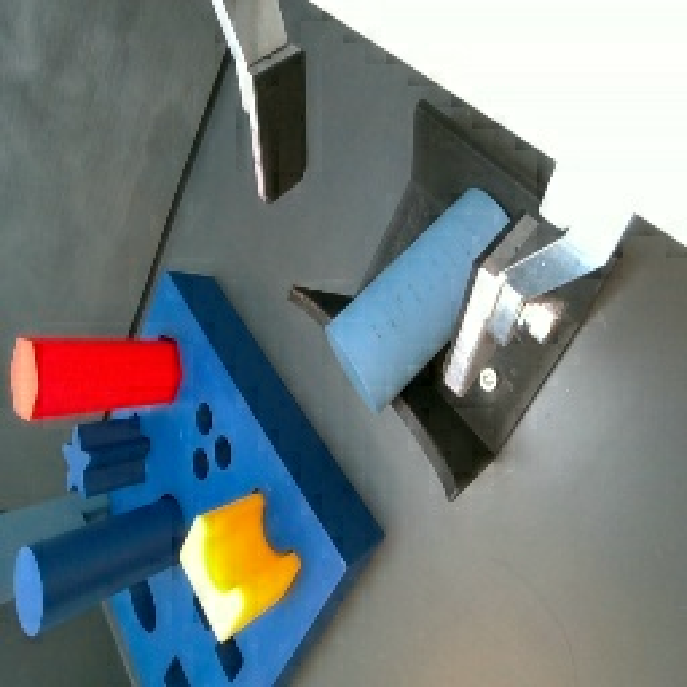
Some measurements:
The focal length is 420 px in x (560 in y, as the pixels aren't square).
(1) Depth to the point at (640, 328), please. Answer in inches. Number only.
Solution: 8.2
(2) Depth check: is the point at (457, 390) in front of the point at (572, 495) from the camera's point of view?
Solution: yes
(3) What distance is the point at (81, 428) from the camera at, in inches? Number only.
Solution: 12.9
